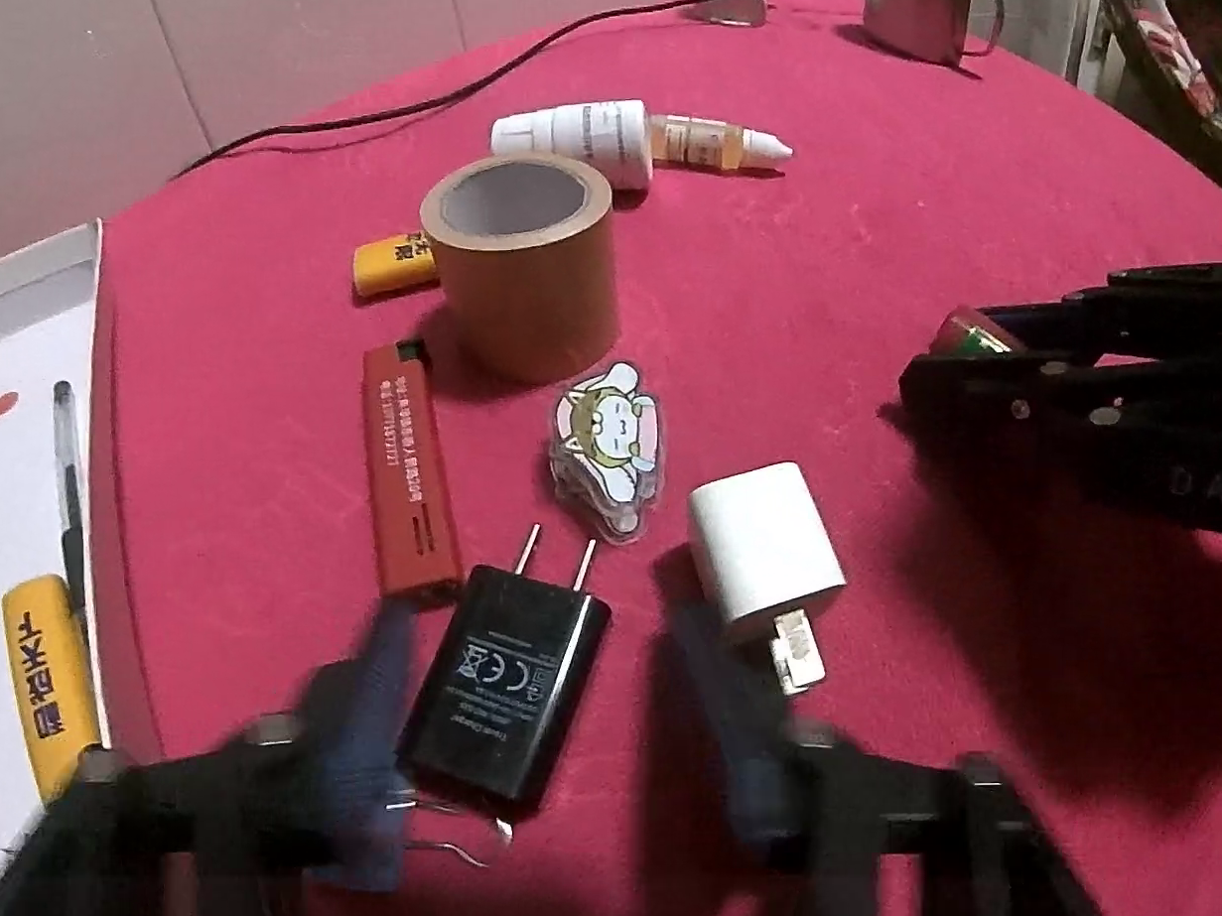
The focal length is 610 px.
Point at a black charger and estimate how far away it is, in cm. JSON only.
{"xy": [504, 682], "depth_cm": 10.7}
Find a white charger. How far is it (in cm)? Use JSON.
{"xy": [757, 539], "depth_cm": 11.1}
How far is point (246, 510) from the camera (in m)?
0.16
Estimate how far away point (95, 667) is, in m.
0.09
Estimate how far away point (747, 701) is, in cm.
8.3
